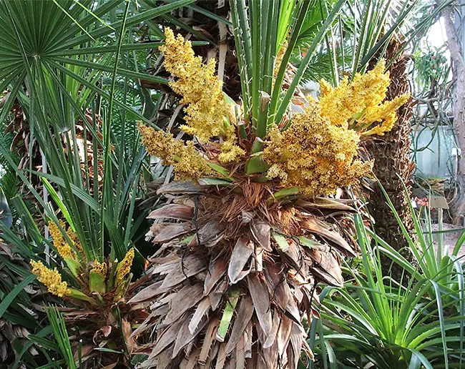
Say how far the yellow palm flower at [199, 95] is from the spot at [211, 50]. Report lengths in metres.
0.37 meters
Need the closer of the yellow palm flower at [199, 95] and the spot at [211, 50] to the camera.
the yellow palm flower at [199, 95]
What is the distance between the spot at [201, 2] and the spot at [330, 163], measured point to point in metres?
0.57 meters
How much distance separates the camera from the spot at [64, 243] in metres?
1.21 meters
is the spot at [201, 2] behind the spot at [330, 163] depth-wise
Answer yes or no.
yes
